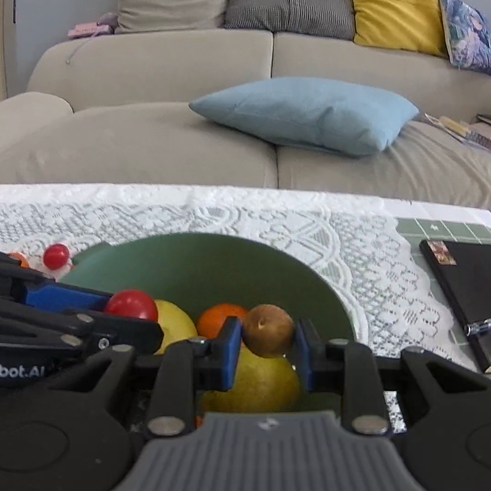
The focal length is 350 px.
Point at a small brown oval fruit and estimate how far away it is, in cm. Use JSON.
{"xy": [267, 325], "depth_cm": 13.2}
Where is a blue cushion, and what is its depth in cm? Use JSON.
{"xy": [357, 120], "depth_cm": 61.7}
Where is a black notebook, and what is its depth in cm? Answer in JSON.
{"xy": [481, 281], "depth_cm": 35.0}
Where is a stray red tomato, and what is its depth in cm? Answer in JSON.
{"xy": [55, 256], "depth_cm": 33.0}
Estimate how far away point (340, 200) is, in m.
0.527
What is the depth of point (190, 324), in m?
0.236
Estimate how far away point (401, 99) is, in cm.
79.1
